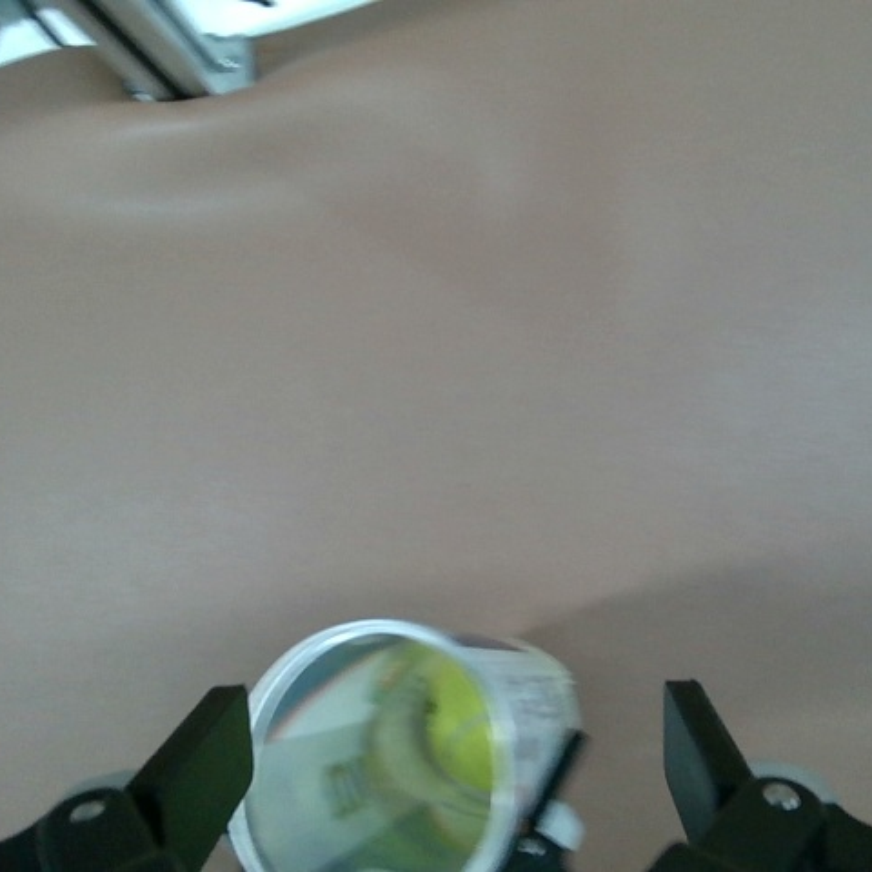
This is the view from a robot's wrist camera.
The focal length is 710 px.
<question>Should the TCP slide left or right to align with the yellow-green tennis ball at [445, 736]? Format: JSON</question>
<answer>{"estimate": "left"}</answer>
<question>How far does the TCP still need to travel forward to reach the level of the yellow-green tennis ball at [445, 736]? Answer in mm. Format: JSON</question>
<answer>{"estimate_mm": 98}</answer>
<question>Seen from my wrist camera, is the yellow-green tennis ball at [445, 736] above or below my line, and how far? Answer in mm. Format: JSON Use signs: + is up.</question>
<answer>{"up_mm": -66}</answer>
